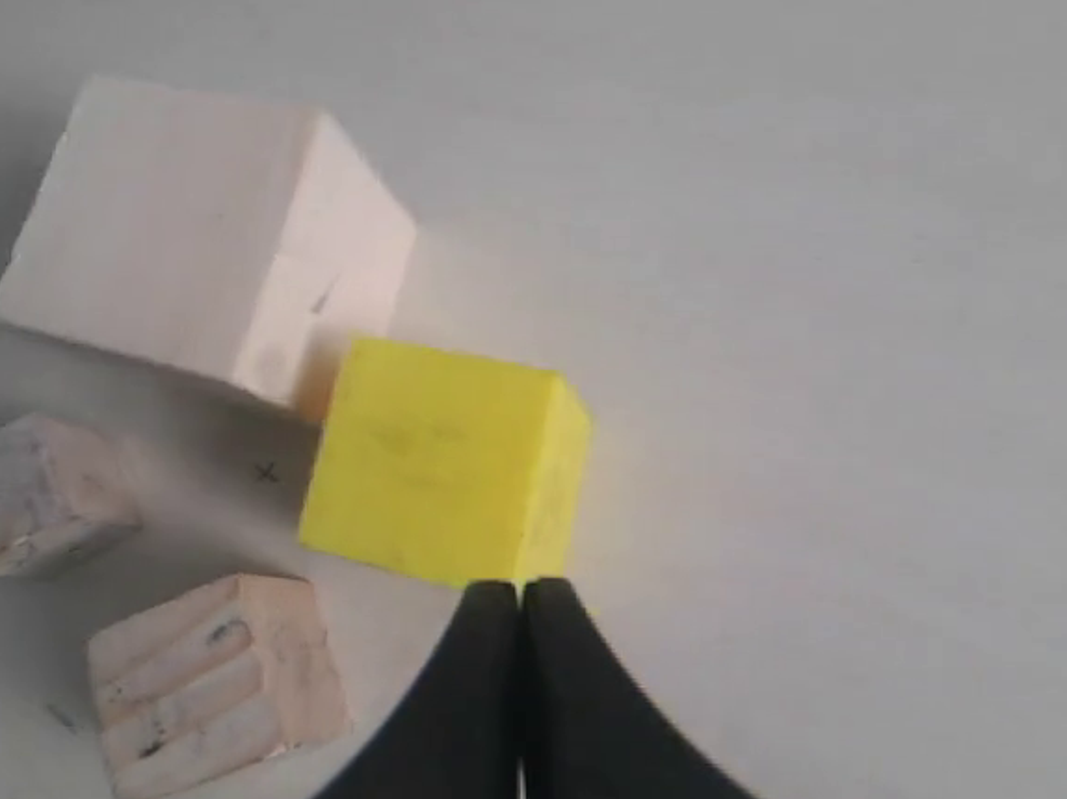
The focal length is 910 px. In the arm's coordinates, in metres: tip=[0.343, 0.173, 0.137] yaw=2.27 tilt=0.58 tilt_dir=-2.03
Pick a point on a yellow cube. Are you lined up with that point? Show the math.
Yellow cube: pixel (447, 476)
Where the gripper would land: (636, 601)
Offset right in the picture ≈ -0.042 m
Offset up in the picture ≈ 0.032 m
Picture right, in the arm's axes = (cos(yaw), sin(yaw)) = (cos(2.27), sin(2.27)) = (-0.644, 0.765)
Picture up, in the arm's axes = (-sin(yaw), cos(yaw)) = (-0.765, -0.644)
Move = offset right * picture right + offset up * picture up = -0.042 * (-0.644, 0.765) + 0.032 * (-0.765, -0.644) = (0.003, -0.053) m
Target = tip + move = (0.343, 0.173) + (0.003, -0.053) = (0.346, 0.120) m
Length of the move = sqrt(0.003^2 + (-0.053)^2) = 0.053 m
Lined up (within 0.02 m)? 0.053 >= 0.02, so no
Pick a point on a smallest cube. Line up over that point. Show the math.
Smallest cube: pixel (34, 498)
Where the gripper would land: (636, 601)
Offset right in the picture ≈ -0.180 m
Offset up in the picture ≈ 0.027 m
Picture right, in the arm's axes = (cos(yaw), sin(yaw)) = (cos(2.27), sin(2.27)) = (-0.644, 0.765)
Picture up, in the arm's axes = (-sin(yaw), cos(yaw)) = (-0.765, -0.644)
Move = offset right * picture right + offset up * picture up = -0.180 * (-0.644, 0.765) + 0.027 * (-0.765, -0.644) = (0.095, -0.155) m
Target = tip + move = (0.343, 0.173) + (0.095, -0.155) = (0.438, 0.018) m
Length of the move = sqrt(0.095^2 + (-0.155)^2) = 0.182 m
Lined up before the move (within 0.02 m)? 0.182 >= 0.02, so no
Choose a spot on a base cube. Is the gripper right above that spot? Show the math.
Base cube: pixel (216, 681)
Where the gripper would land: (636, 601)
Offset right in the picture ≈ -0.106 m
Offset up in the picture ≈ -0.022 m
Picture right, in the arm's axes = (cos(yaw), sin(yaw)) = (cos(2.27), sin(2.27)) = (-0.644, 0.765)
Picture up, in the arm's axes = (-sin(yaw), cos(yaw)) = (-0.765, -0.644)
Move = offset right * picture right + offset up * picture up = -0.106 * (-0.644, 0.765) + (-0.022) * (-0.765, -0.644) = (0.085, -0.067) m
Target = tip + move = (0.343, 0.173) + (0.085, -0.067) = (0.428, 0.106) m
Length of the move = sqrt(0.085^2 + (-0.067)^2) = 0.108 m
Lined up (within 0.02 m)? 0.108 >= 0.02, so no
